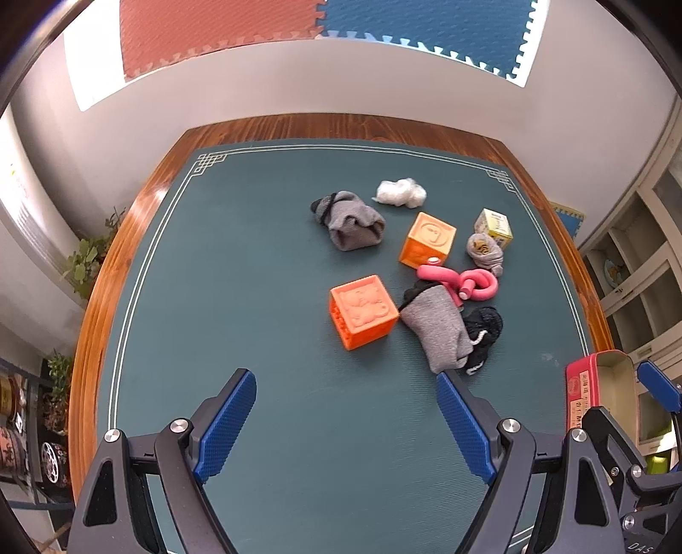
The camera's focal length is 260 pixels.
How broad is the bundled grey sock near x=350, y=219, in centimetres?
6.5
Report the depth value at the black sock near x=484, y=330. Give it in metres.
0.267
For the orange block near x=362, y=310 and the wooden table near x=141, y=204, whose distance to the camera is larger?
wooden table
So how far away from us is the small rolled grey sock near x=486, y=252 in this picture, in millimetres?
337
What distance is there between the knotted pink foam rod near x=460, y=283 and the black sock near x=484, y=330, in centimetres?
6.8
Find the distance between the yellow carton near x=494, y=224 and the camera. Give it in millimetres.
346
